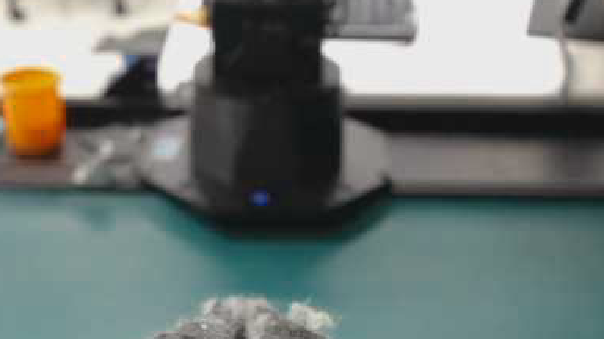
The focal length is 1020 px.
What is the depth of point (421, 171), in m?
0.940
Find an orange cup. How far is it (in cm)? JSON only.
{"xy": [32, 99], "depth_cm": 94.0}
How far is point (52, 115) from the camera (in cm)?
96.1
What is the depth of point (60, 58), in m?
1.264
